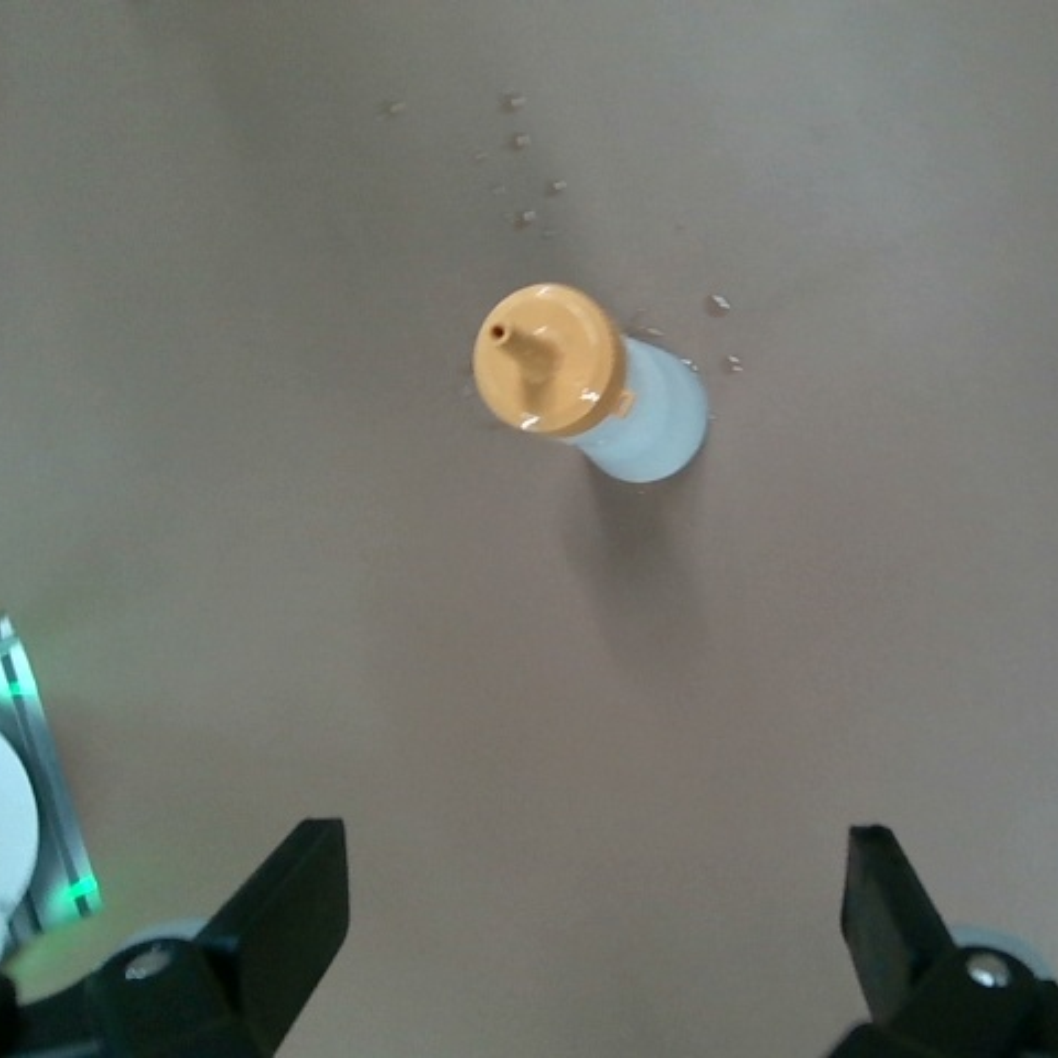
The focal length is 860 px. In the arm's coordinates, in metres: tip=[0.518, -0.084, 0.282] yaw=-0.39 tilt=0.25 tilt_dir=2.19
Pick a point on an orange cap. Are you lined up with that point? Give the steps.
Orange cap: at (549, 351)
Where the gripper would land: (753, 655)
Gap right in the picture ~ -0.053 m
Gap up in the picture ~ 0.126 m
Picture right, in the arm's axes = (cos(yaw), sin(yaw)) = (cos(-0.39), sin(-0.39)) = (0.925, -0.380)
Picture up, in the arm's axes = (-sin(yaw), cos(yaw)) = (0.380, 0.925)
Move = gap right * picture right + gap up * picture up = -0.053 * (0.925, -0.380) + 0.126 * (0.380, 0.925) = (-0.001, 0.137) m
New position = tip + move = (0.518, -0.084) + (-0.001, 0.137) = (0.517, 0.053) m
Length of the move = sqrt((-0.001)**2 + 0.137**2) = 0.137 m
Lined up (within 0.02 m)? 0.137 >= 0.02, so no
